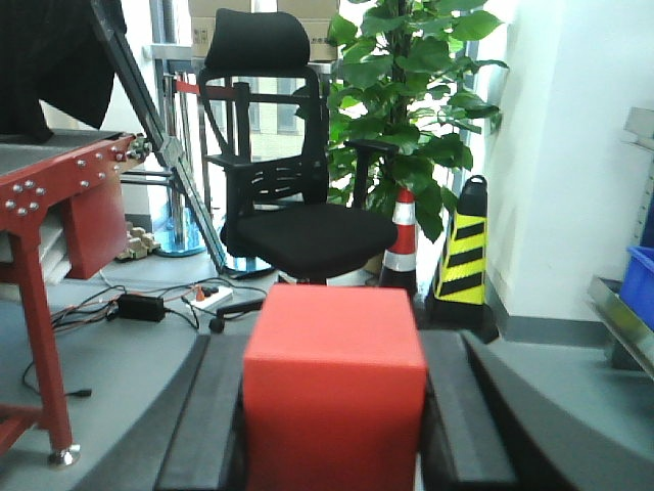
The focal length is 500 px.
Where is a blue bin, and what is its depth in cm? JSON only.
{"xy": [639, 287], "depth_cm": 143.6}
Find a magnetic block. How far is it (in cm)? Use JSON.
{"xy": [336, 389], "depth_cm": 8.0}
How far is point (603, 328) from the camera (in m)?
1.815
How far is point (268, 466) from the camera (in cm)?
8.6
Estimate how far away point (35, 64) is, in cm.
125.8
